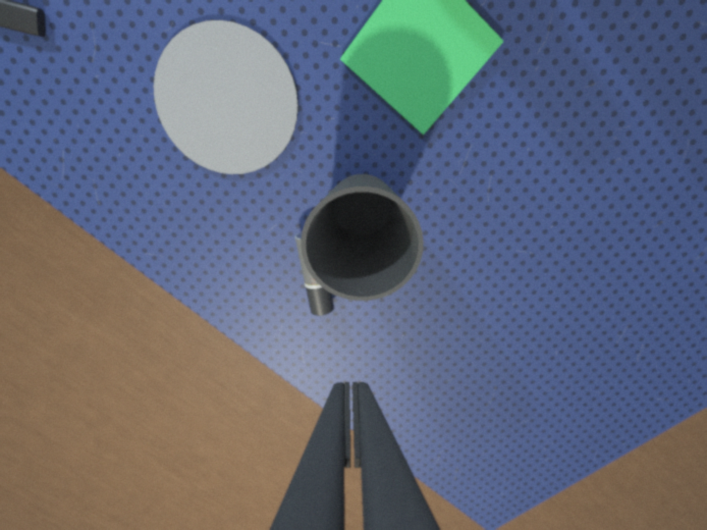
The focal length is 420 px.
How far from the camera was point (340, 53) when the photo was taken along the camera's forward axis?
292 millimetres

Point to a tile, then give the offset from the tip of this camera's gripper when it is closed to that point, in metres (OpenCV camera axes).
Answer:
(421, 54), offset (0.047, -0.183, 0.149)

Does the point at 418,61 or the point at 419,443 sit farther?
the point at 419,443

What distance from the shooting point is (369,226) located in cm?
33.8

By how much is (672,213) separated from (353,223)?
0.26 metres

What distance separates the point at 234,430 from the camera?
162.7 centimetres

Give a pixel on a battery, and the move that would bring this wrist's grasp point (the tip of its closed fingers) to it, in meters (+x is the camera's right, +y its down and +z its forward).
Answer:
(314, 291), offset (-0.031, -0.017, 0.208)

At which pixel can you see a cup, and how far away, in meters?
(361, 240), 0.333 meters

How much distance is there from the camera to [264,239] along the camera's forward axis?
34.9cm

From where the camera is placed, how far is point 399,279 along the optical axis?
26.7cm

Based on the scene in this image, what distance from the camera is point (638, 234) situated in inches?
13.43

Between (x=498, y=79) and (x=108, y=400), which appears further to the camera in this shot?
(x=108, y=400)

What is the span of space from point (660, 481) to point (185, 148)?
2.17 meters

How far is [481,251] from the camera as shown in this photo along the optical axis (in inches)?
13.78

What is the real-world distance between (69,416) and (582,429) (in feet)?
6.01

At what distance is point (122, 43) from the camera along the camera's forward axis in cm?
29.2

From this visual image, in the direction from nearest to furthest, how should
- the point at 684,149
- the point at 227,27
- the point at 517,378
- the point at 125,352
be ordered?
the point at 227,27
the point at 684,149
the point at 517,378
the point at 125,352

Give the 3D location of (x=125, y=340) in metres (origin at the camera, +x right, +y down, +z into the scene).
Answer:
(-0.800, 0.263, 1.466)

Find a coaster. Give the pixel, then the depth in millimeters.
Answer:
(226, 96), 301 millimeters

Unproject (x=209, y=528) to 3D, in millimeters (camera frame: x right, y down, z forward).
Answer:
(-641, 1174, 1864)

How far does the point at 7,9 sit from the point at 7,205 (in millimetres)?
1296

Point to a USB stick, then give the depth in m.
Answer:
[23, 18], 0.279 m
